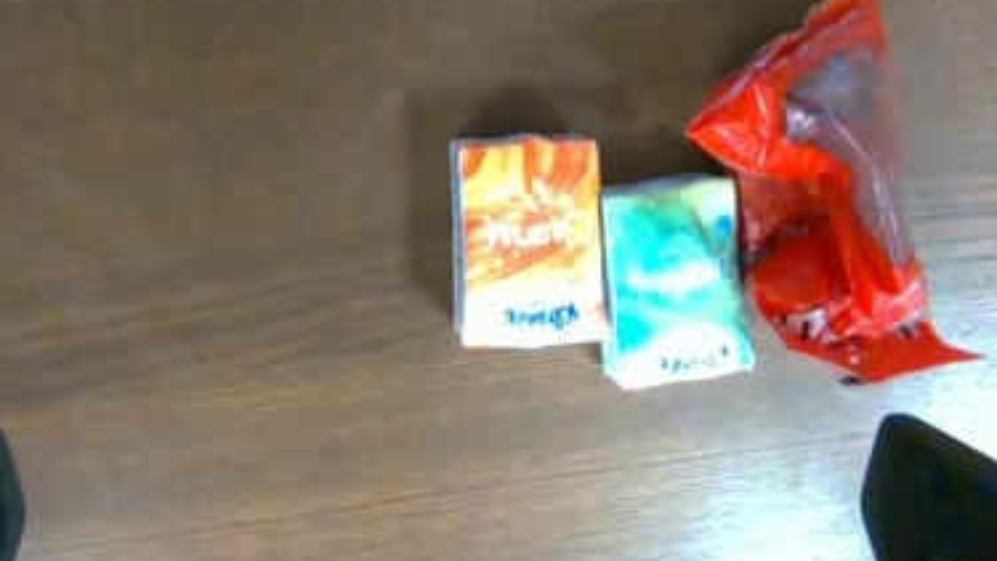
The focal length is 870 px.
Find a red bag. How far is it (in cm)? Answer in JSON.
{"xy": [798, 126], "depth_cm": 32.6}
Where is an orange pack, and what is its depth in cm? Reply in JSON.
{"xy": [527, 176], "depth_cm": 30.9}
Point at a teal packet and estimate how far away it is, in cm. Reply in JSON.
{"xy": [668, 219], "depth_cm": 31.6}
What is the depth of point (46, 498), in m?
0.327
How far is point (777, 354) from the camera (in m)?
0.354
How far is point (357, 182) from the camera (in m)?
0.334
